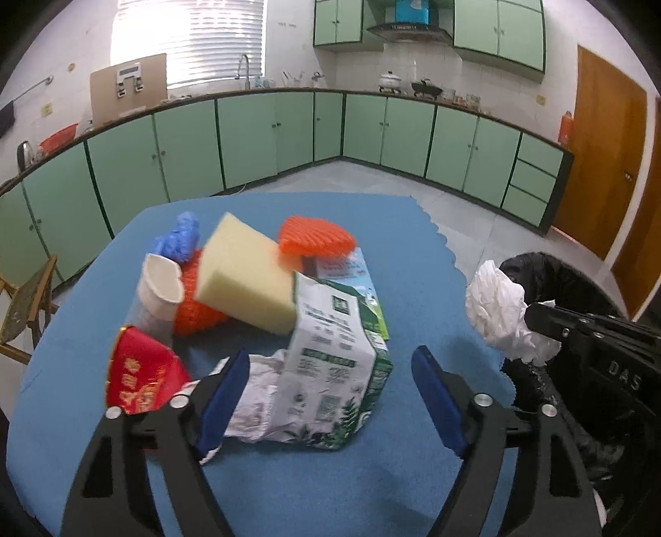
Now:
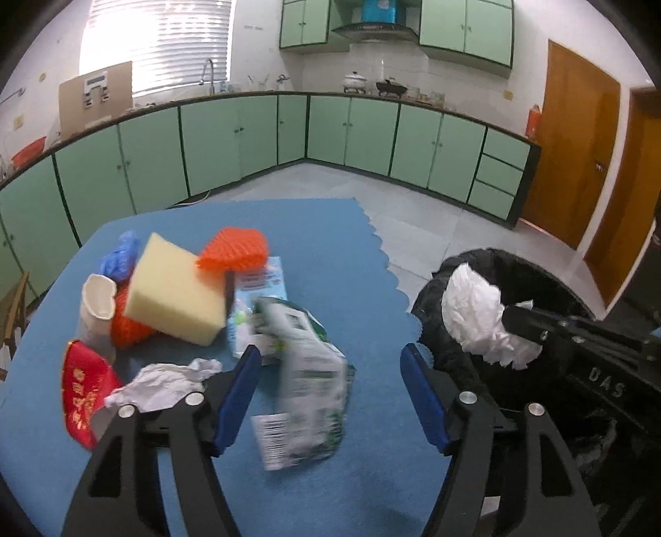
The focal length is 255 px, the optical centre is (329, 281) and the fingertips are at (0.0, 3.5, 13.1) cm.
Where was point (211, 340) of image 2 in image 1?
[290, 330]
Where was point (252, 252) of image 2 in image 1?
[340, 239]
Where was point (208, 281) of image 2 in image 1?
[288, 267]
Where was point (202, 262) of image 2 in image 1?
[285, 246]
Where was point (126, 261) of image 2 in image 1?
[188, 242]
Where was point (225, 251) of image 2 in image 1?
[309, 237]
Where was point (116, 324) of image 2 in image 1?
[181, 309]
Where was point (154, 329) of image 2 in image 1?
[227, 316]
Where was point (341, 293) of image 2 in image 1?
[416, 288]
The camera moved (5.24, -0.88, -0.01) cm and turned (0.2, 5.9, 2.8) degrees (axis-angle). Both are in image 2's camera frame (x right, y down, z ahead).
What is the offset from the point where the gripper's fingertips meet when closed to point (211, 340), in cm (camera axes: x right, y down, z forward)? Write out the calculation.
Same point in image 1: (290, 330)
Lens distortion: too large to triangulate
Depth ≈ 20.1 cm
Right of the camera ≈ -10.4 cm
Down from the camera ≈ 5.2 cm
From the fingertips = (right, down, depth) - fingertips = (-10.4, 5.2, 20.1) - (0.0, 3.5, 13.1) = (-10.4, 1.7, 7.0) cm
Between the fingers? no
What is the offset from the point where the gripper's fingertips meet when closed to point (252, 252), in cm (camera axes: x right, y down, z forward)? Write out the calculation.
Same point in image 1: (340, 239)
Lens distortion: small
Without the rotation = (340, 239) rotated by (-0.2, -5.9, -2.8) degrees = (312, 240)
Shift in x = 312 - 252 = 60 px
Pixels from centre = 312 - 329 = -17 px
Depth = (focal length · move right - pixels from centre · move ahead) / shift = (255 · 5.24 - (-17) · (-0.01)) / 60 = (1336.2 - 0.17) / 60 = 1336.03 / 60 = 22.3 cm
Right of the camera ≈ -7.0 cm
Down from the camera ≈ -2.7 cm
From the fingertips = (right, down, depth) - fingertips = (-7.0, -2.7, 22.3) - (0.0, 3.5, 13.1) = (-7.0, -6.2, 9.2) cm
Between the fingers? no
